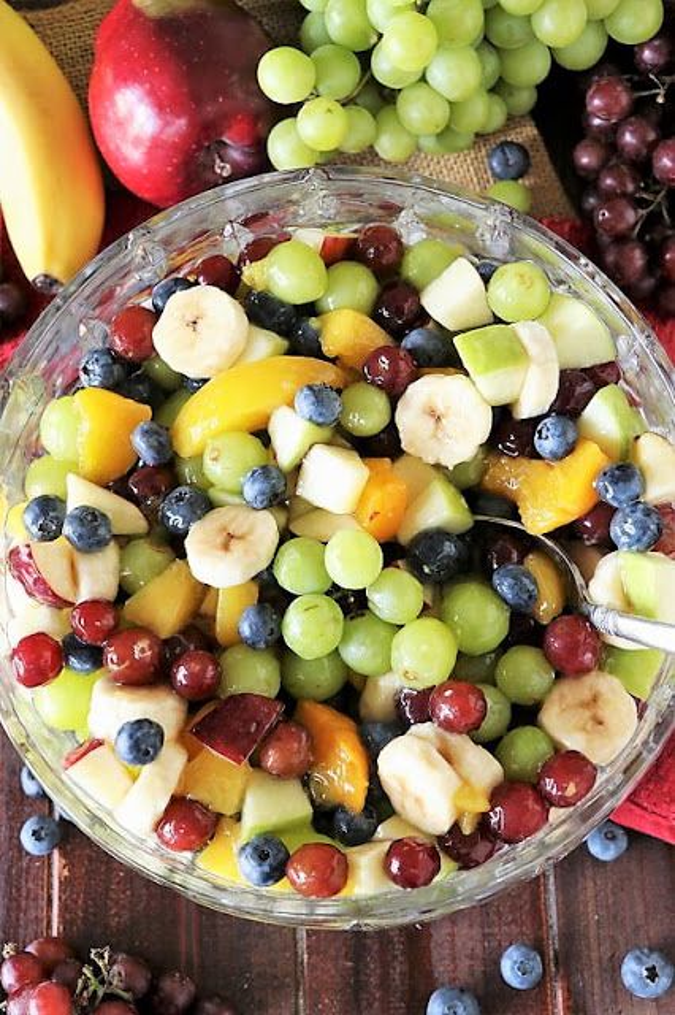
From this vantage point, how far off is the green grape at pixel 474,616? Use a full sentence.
The green grape at pixel 474,616 appears at a camera distance of 66.4 cm.
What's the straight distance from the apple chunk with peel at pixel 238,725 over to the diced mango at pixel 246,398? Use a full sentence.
From the apple chunk with peel at pixel 238,725 to the diced mango at pixel 246,398 it is 10.2 cm.
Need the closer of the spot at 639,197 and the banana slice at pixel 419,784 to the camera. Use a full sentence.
Checking the spot at 639,197 against the banana slice at pixel 419,784, the one with less depth is the banana slice at pixel 419,784.
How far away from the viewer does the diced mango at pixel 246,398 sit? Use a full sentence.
As far as I can tell, the diced mango at pixel 246,398 is 66.3 cm from the camera.
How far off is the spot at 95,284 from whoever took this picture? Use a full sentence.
Looking through the camera, the spot at 95,284 is about 72.9 cm away.
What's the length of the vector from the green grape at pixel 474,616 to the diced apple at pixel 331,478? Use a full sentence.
A string stretched from the green grape at pixel 474,616 to the diced apple at pixel 331,478 would measure 6.3 cm.
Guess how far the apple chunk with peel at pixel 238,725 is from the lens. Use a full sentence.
The apple chunk with peel at pixel 238,725 lies at roughly 64.6 cm from the camera.
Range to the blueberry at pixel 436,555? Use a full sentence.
Relative to the camera, the blueberry at pixel 436,555 sits at a depth of 66.5 cm.
